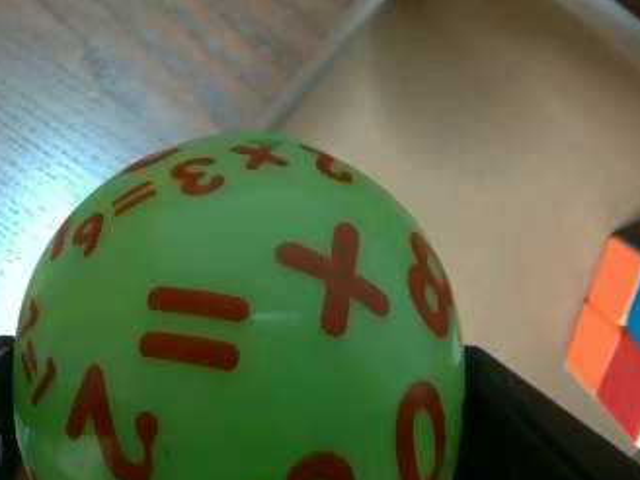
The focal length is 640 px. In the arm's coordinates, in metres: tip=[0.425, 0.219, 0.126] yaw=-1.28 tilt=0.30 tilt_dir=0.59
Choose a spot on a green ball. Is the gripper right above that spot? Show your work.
Green ball: pixel (242, 360)
Going straight down, the gripper lands at: (269, 202)
Offset right in the image ≈ 0.003 m
Offset up in the image ≈ 0.018 m, ignoring height (the point only appears below the landing spot because of the viewpoint)
Image right, in the arm's axes = (cos(yaw), sin(yaw)) = (cos(-1.28), sin(-1.28)) = (0.287, -0.958)
Image up, in the arm's axes = (-sin(yaw), cos(yaw)) = (0.958, 0.287)
Move = offset right × image right + offset up × image up = 0.003 × (0.287, -0.958) + 0.018 × (0.958, 0.287) = (0.018, 0.002) m
Goal = tip + move = (0.425, 0.219) + (0.018, 0.002) = (0.443, 0.221) m
Distance to move = √(0.018² + 0.002²) = 0.018 m
Lined up (within 0.02 m)? 0.018 < 0.02, so yes
